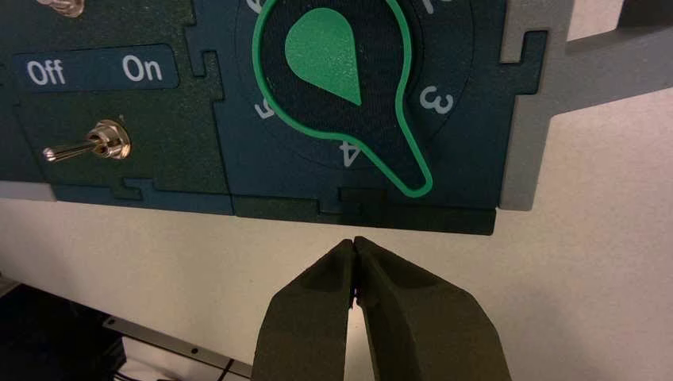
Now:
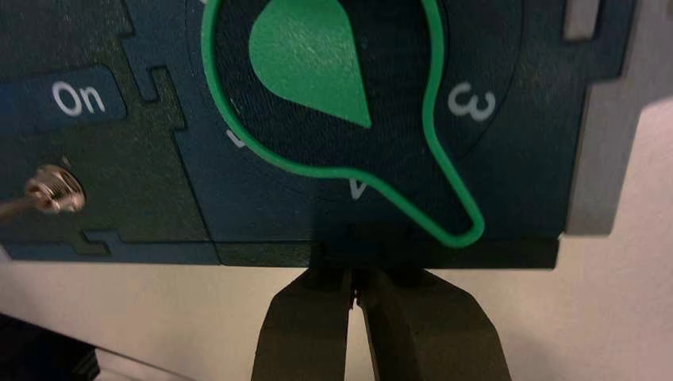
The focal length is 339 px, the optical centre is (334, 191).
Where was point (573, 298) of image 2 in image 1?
[579, 236]
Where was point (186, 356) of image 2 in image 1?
[206, 322]
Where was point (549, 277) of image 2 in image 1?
[553, 215]
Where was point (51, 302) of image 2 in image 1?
[82, 272]
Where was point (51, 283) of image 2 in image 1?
[83, 252]
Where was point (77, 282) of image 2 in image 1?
[106, 250]
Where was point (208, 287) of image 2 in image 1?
[226, 246]
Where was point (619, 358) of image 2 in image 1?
[630, 299]
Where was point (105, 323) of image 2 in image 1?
[131, 291]
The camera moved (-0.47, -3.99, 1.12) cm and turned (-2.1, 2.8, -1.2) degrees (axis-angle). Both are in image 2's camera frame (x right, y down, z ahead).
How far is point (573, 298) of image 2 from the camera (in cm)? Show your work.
In image 1: (579, 236)
Lens distortion: small
Corrected for the turn = (579, 236) rotated by (2.1, -2.8, 1.2) degrees = (553, 227)
Parallax in y = 227 - 298 = -71 px
Pixels from centre = 227 - 191 = 36 px
Depth = (focal length * move down - pixels from centre * move ahead) / parallax = (339 * (-3.99) - 36 * 1.12) / (-71) = (-1352.61 - 40.32) / (-71) = -1392.93 / (-71) = 19.6 cm
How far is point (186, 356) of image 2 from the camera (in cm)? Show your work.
In image 1: (206, 322)
Lens distortion: small
Corrected for the turn = (206, 322) rotated by (2.1, -2.8, 1.2) degrees = (186, 307)
Parallax in y = 307 - 356 = -49 px
Pixels from centre = 307 - 191 = 116 px
Depth = (focal length * move down - pixels from centre * move ahead) / parallax = (339 * (-3.99) - 116 * 1.12) / (-49) = (-1352.61 - 129.92) / (-49) = -1482.53 / (-49) = 30.3 cm
